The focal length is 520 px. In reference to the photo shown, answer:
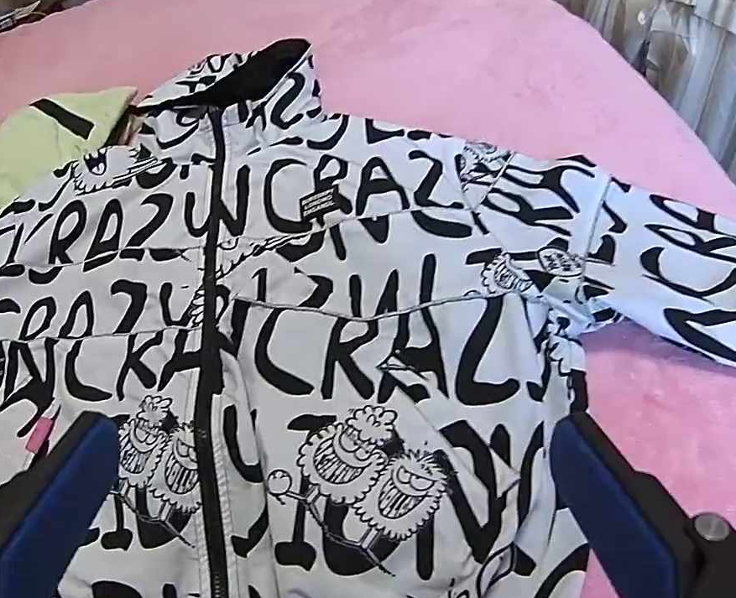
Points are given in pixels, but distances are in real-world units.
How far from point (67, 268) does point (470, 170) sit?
0.436m

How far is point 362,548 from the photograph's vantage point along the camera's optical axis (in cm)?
28.6

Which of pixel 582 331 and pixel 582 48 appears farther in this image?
pixel 582 48

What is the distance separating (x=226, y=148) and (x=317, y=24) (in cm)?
41.9

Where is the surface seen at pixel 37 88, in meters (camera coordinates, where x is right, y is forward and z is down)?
(-0.707, 0.875, -0.446)

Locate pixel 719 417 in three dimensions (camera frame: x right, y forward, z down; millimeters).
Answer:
(269, 321, 94)

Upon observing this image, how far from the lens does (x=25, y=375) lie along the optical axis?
15.63 inches

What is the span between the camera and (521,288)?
0.396 metres

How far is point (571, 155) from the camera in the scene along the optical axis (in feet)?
1.722

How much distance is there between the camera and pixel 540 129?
1.831ft

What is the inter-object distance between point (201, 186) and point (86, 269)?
0.516 ft

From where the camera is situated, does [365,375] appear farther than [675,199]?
No

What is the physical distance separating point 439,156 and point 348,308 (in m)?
0.212

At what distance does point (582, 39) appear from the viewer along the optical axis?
70.4cm

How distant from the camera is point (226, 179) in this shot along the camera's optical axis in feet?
1.799

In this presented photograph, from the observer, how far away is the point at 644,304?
0.351m

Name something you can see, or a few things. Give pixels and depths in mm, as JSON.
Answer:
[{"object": "pink bed", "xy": [418, 8], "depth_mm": 845}, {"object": "folded pale green garment", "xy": [40, 158], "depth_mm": 599}]

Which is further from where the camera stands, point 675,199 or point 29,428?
point 675,199
